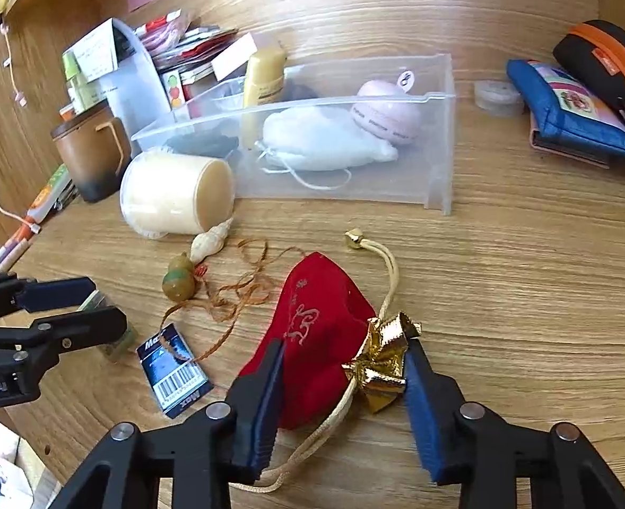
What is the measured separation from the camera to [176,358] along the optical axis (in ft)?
0.465

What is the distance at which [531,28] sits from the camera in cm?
25.8

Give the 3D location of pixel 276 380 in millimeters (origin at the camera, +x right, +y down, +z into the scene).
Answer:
(-11, 38, 94)

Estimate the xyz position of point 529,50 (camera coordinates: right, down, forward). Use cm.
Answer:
(25.9, -25.8, 27.9)

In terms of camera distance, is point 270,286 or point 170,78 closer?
point 270,286

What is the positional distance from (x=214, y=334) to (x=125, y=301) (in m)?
0.085

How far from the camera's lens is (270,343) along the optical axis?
107 mm

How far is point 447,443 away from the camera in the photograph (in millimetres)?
63

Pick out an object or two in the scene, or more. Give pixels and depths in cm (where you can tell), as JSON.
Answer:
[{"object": "black-orange case", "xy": [613, 65]}, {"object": "blue pouch", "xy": [581, 112], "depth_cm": 17.3}, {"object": "red drawstring pouch", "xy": [318, 325], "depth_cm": 11.0}]

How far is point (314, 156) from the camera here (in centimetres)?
20.4

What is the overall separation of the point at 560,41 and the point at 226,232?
1.299 feet

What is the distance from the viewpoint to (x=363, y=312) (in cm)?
12.3

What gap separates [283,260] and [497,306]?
119 millimetres

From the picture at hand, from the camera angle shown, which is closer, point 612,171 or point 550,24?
point 612,171

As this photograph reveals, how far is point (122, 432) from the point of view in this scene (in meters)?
0.063

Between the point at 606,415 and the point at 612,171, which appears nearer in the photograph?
the point at 606,415

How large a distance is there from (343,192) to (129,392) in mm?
179

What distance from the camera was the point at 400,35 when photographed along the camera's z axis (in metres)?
0.335
